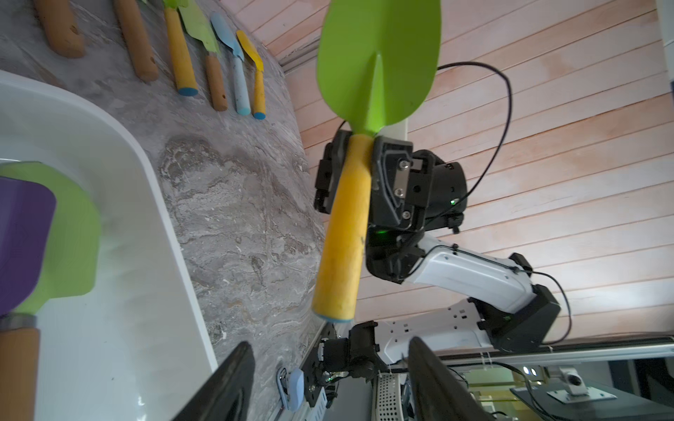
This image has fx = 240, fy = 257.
Depth-wise, the point at 480,111 exceeds the green blade @ 379,62 by 51.7 centimeters.
The distance from the camera to the point at 253,272 comes out to 38.7 centimeters.
In this photo, of the point at 514,135 and the point at 192,242, the more distant one is the point at 514,135.
The camera sees the point at 59,27 at a depth of 19.6 centimeters.
Between the point at 84,275 and the point at 436,395, the one lying at greater depth is the point at 84,275.
